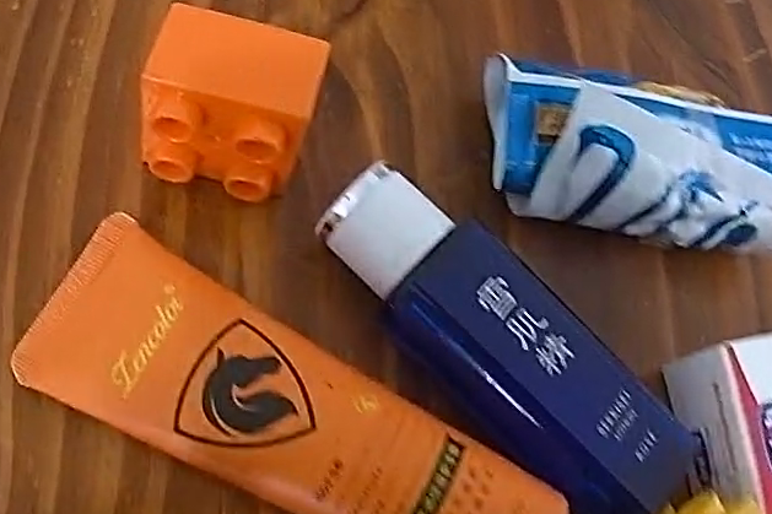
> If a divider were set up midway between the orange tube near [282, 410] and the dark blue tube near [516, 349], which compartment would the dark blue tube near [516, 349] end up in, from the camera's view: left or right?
right
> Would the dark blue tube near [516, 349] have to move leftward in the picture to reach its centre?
yes
